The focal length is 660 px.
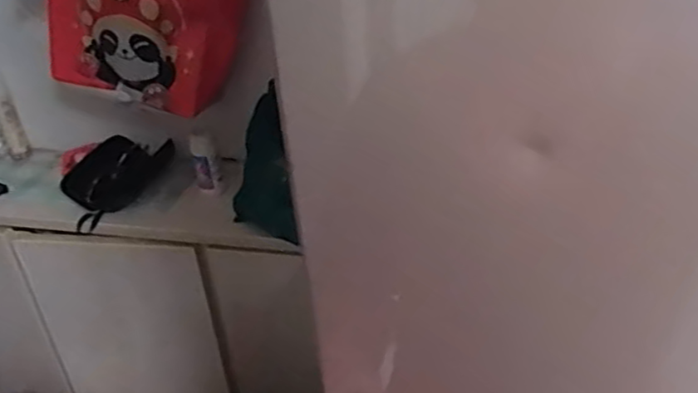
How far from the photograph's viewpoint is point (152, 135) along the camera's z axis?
96.8 cm

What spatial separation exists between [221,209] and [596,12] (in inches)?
22.14

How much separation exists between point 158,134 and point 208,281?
0.742 feet

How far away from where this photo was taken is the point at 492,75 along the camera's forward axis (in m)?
0.580

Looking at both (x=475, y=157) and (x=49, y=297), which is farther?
(x=49, y=297)

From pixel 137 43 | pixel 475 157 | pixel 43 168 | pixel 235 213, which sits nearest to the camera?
pixel 475 157

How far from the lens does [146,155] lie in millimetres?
977

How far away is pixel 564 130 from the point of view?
0.631 meters

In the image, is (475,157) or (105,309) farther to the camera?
(105,309)

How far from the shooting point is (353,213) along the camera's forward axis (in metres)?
0.647

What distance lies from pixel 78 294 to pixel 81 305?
23 mm

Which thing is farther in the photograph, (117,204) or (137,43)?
(117,204)

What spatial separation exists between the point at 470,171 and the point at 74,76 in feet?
1.727

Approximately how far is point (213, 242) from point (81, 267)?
10.50 inches

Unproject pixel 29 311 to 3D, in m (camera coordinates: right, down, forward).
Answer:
(-0.498, 0.177, 1.064)

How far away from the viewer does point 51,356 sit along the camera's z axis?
3.635ft

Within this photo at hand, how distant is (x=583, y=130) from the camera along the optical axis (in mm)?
633

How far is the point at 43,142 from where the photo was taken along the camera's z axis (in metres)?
1.024

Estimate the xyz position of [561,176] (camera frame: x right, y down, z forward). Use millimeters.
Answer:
(211, -20, 652)

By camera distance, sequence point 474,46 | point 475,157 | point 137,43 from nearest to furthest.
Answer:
point 474,46
point 475,157
point 137,43

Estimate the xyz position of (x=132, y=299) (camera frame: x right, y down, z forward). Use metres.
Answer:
(-0.353, 0.167, 1.110)

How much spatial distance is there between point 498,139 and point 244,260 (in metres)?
0.432

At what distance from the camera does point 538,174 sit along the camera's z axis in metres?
0.649
